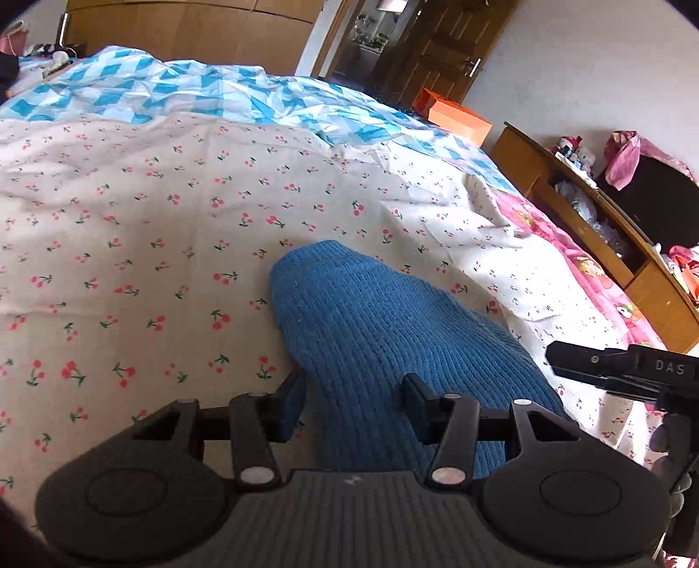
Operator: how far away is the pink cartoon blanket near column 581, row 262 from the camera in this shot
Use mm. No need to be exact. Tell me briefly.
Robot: 565 millimeters.
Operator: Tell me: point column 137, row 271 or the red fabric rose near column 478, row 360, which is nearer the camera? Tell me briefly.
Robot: I can't find the red fabric rose in this picture.
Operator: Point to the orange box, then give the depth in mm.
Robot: column 459, row 118, 999 millimeters
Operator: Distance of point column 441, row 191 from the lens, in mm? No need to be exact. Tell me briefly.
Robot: 553 millimeters.
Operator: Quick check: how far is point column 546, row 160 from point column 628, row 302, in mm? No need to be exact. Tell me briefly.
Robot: Roughly 994 millimeters.
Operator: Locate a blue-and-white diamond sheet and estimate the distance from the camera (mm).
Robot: column 184, row 88, 510 millimeters
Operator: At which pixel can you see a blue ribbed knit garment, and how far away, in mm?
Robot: column 371, row 337, 178 millimeters
